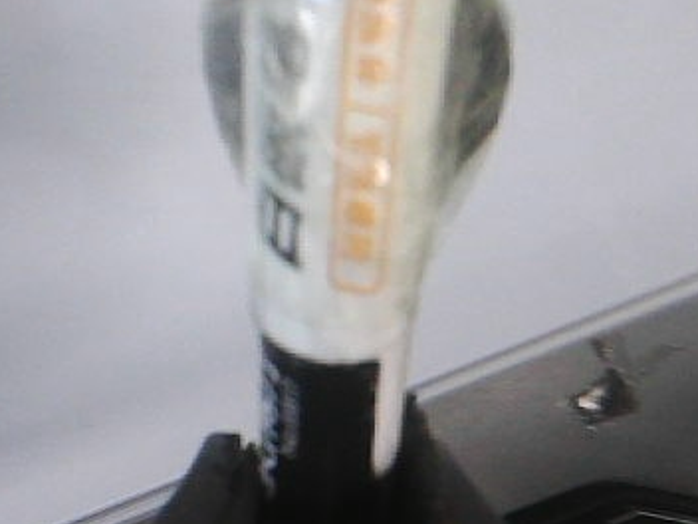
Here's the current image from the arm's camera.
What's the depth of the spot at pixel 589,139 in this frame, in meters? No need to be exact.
0.26 m.
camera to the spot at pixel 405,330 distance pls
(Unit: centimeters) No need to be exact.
Its depth is about 9 cm.
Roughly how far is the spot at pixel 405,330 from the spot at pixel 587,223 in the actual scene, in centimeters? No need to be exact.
Straight line: 22 cm.
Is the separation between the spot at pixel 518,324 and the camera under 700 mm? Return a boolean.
true
